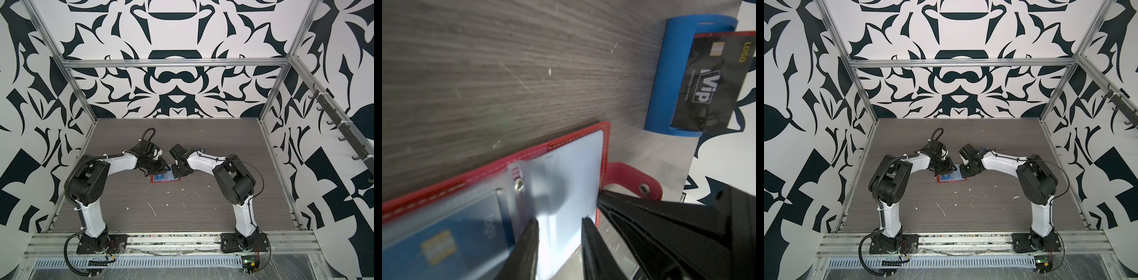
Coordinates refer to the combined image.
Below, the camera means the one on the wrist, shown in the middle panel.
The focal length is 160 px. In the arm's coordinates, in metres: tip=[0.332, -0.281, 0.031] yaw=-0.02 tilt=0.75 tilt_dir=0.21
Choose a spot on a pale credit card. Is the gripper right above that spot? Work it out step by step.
Pale credit card: pixel (571, 178)
Where the gripper would land: (552, 227)
Gap right in the picture ≈ 0.016 m
Gap up in the picture ≈ 0.025 m
Picture right, in the arm's axes = (cos(yaw), sin(yaw)) = (cos(-0.02), sin(-0.02)) = (1.000, -0.020)
Picture up, in the arm's axes = (-sin(yaw), cos(yaw)) = (0.020, 1.000)
Move = gap right * picture right + gap up * picture up = 0.016 * (1.000, -0.020) + 0.025 * (0.020, 1.000) = (0.017, 0.025) m
Target = tip + move = (0.332, -0.281) + (0.017, 0.025) = (0.349, -0.256) m
Distance to move = sqrt(0.017^2 + 0.025^2) = 0.030 m
Lined up (within 0.02 m)? 0.030 >= 0.02, so no
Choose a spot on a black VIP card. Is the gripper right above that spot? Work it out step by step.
Black VIP card: pixel (716, 81)
Where the gripper would land: (552, 227)
Gap right in the picture ≈ 0.164 m
Gap up in the picture ≈ 0.079 m
Picture right, in the arm's axes = (cos(yaw), sin(yaw)) = (cos(-0.02), sin(-0.02)) = (1.000, -0.020)
Picture up, in the arm's axes = (-sin(yaw), cos(yaw)) = (0.020, 1.000)
Move = gap right * picture right + gap up * picture up = 0.164 * (1.000, -0.020) + 0.079 * (0.020, 1.000) = (0.166, 0.076) m
Target = tip + move = (0.332, -0.281) + (0.166, 0.076) = (0.498, -0.205) m
Distance to move = sqrt(0.166^2 + 0.076^2) = 0.183 m
Lined up (within 0.02 m)? 0.183 >= 0.02, so no
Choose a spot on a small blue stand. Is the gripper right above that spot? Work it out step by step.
Small blue stand: pixel (671, 74)
Where the gripper would land: (552, 227)
Gap right in the picture ≈ 0.144 m
Gap up in the picture ≈ 0.086 m
Picture right, in the arm's axes = (cos(yaw), sin(yaw)) = (cos(-0.02), sin(-0.02)) = (1.000, -0.020)
Picture up, in the arm's axes = (-sin(yaw), cos(yaw)) = (0.020, 1.000)
Move = gap right * picture right + gap up * picture up = 0.144 * (1.000, -0.020) + 0.086 * (0.020, 1.000) = (0.146, 0.083) m
Target = tip + move = (0.332, -0.281) + (0.146, 0.083) = (0.478, -0.198) m
Distance to move = sqrt(0.146^2 + 0.083^2) = 0.168 m
Lined up (within 0.02 m)? 0.168 >= 0.02, so no
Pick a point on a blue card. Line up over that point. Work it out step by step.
Blue card: pixel (423, 247)
Where the gripper would land: (552, 227)
Gap right in the picture ≈ -0.056 m
Gap up in the picture ≈ 0.027 m, ignoring height (the point only appears below the landing spot because of the viewpoint)
Picture right, in the arm's axes = (cos(yaw), sin(yaw)) = (cos(-0.02), sin(-0.02)) = (1.000, -0.020)
Picture up, in the arm's axes = (-sin(yaw), cos(yaw)) = (0.020, 1.000)
Move = gap right * picture right + gap up * picture up = -0.056 * (1.000, -0.020) + 0.027 * (0.020, 1.000) = (-0.055, 0.028) m
Target = tip + move = (0.332, -0.281) + (-0.055, 0.028) = (0.277, -0.253) m
Distance to move = sqrt((-0.055)^2 + 0.028^2) = 0.062 m
Lined up before moving (within 0.02 m)? 0.062 >= 0.02, so no
